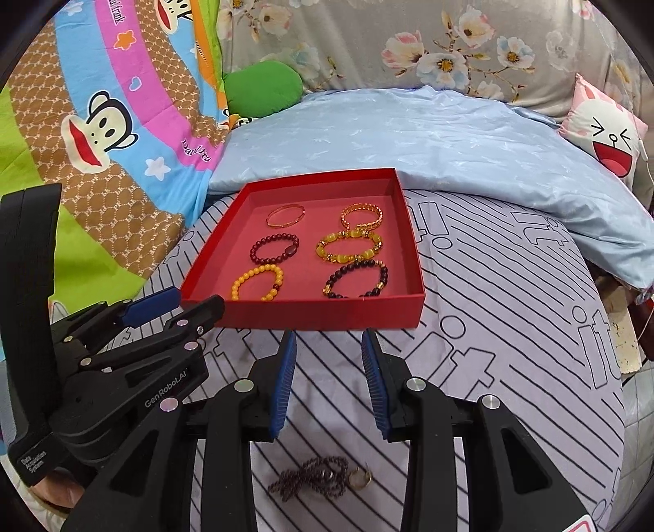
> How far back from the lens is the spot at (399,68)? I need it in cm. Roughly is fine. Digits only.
75
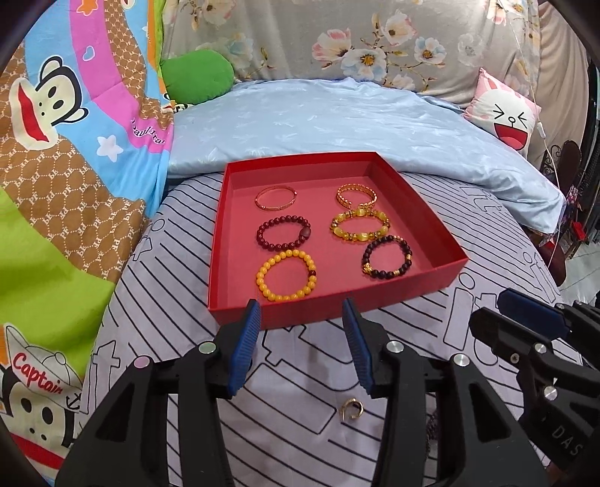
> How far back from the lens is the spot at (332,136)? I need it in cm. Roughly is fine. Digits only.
42
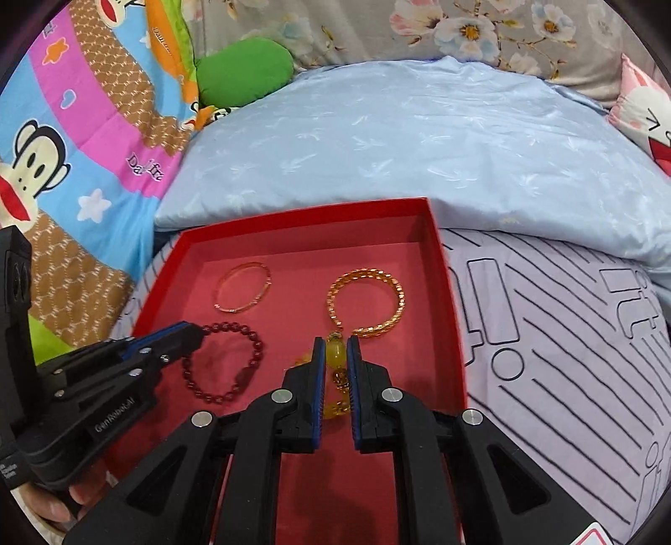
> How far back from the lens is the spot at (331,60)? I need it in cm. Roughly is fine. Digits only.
67
